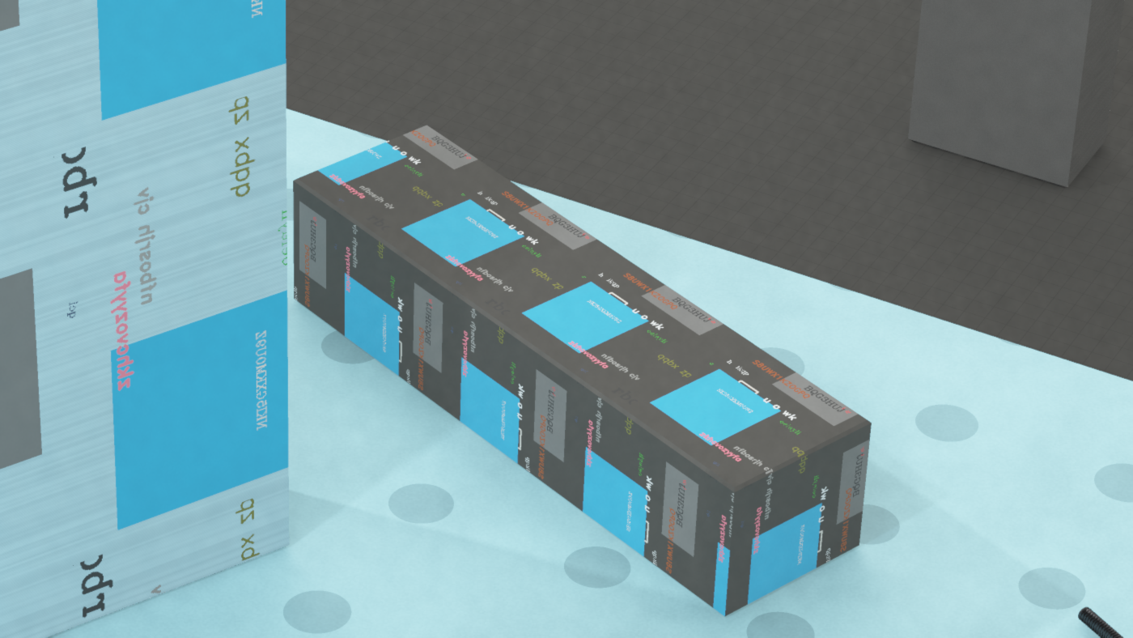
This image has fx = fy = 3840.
Could you work out the distance between the surface at (540, 180) and the box at (582, 367)? Answer in m. Just the number. -> 1.78
How far does the camera sit from the box at (582, 367)? Answer in m. Just the number. -> 0.98
Now find how far the surface at (981, 255) is from the surface at (1074, 481). Answer in m. Just the number. -> 1.69
How far is the surface at (540, 180) from where the picture was taken? Answer in m. Just the number. -> 2.75
What's the distance to the surface at (1068, 524) from the camera position? Answer in m. Just the number. -> 1.00
From the camera, how far is the surface at (965, 561)? Answer in m. Just the number. -> 0.98
What's the straight distance from the surface at (1068, 524) over to the surface at (965, 561)? Answer in m. Just the number. -> 0.03
How far apart, point to point, are the surface at (637, 146) and the surface at (1053, 93)? Answer in m. Just the number. -> 0.30
